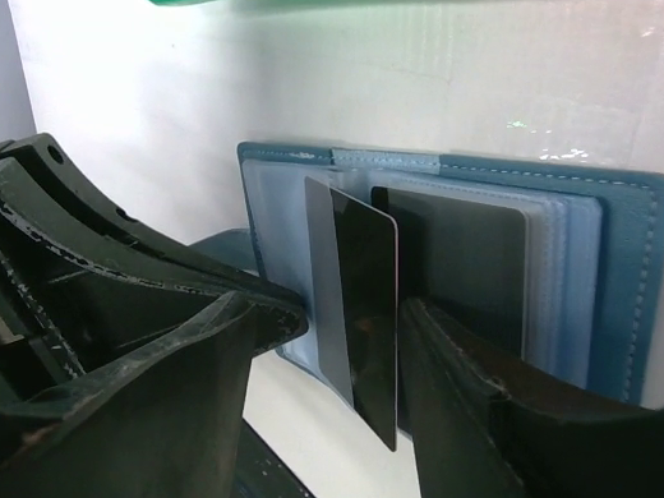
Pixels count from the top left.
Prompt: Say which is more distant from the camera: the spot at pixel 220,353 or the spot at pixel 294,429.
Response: The spot at pixel 294,429

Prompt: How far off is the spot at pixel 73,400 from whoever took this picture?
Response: 68 mm

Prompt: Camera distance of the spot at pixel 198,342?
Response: 99 mm

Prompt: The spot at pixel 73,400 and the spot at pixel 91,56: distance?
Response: 332 mm

